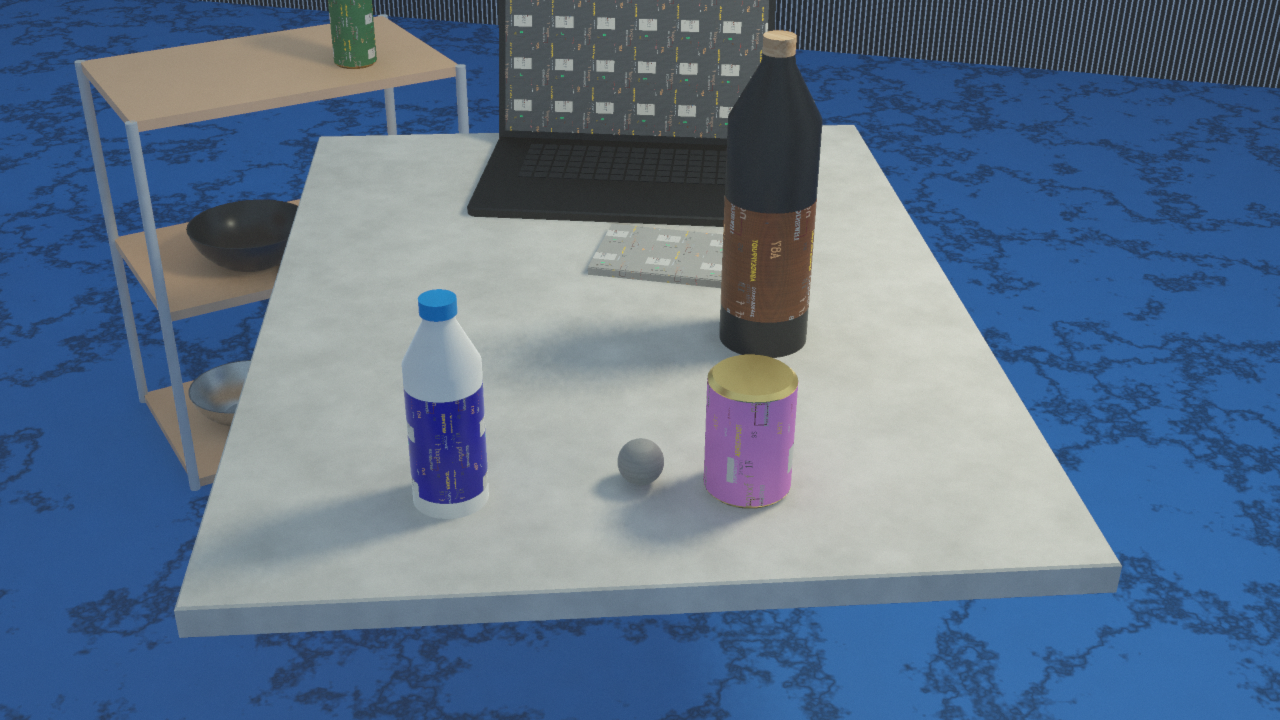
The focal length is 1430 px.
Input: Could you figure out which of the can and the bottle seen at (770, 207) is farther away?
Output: The bottle
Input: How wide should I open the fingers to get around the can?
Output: 0.07 m
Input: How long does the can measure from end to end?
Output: 0.13 m
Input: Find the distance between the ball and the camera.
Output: 1.19 m
